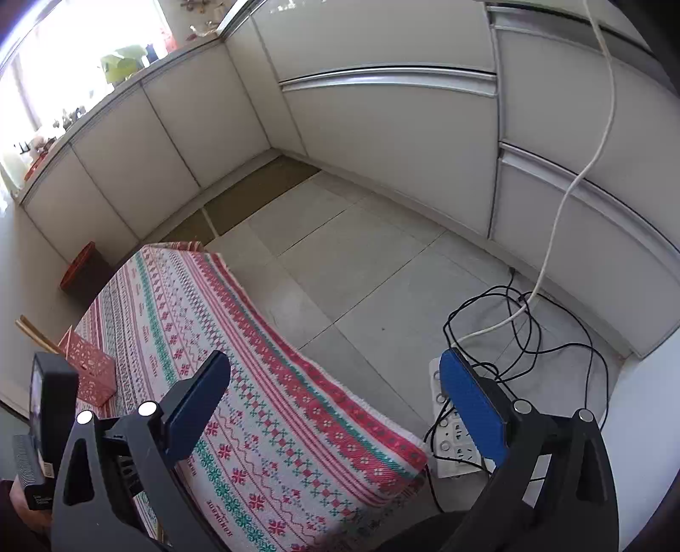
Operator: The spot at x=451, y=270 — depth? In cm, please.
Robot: 54.6
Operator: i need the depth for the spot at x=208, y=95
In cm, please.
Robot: 82.7
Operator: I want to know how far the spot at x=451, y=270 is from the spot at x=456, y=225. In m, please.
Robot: 0.110
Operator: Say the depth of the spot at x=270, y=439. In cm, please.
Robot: 18.5
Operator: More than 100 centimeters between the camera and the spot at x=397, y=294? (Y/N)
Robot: N
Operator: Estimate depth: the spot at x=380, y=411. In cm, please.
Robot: 41.0
